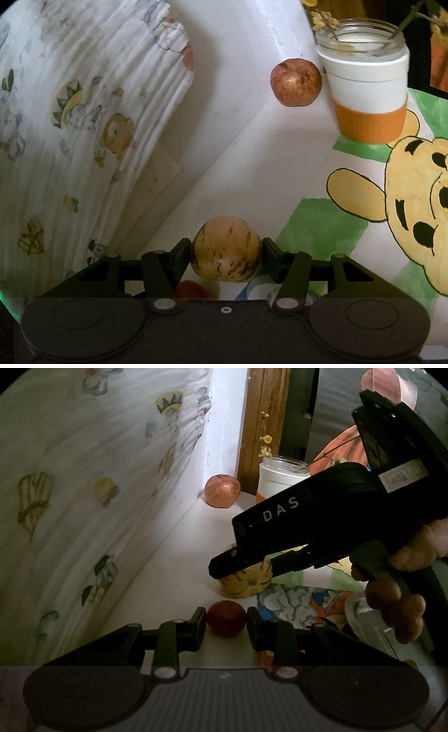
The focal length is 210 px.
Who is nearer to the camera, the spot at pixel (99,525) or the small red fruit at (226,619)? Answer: The spot at pixel (99,525).
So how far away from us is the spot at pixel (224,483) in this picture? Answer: ~336 mm.
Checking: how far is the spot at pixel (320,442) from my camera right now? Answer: ~494 mm.
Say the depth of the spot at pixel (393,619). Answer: ~98 mm.
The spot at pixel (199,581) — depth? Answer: ~212 mm.
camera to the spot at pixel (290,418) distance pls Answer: ~472 mm.
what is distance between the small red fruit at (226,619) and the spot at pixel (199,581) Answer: ~69 mm.
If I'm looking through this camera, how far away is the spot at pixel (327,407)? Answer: ~421 mm.
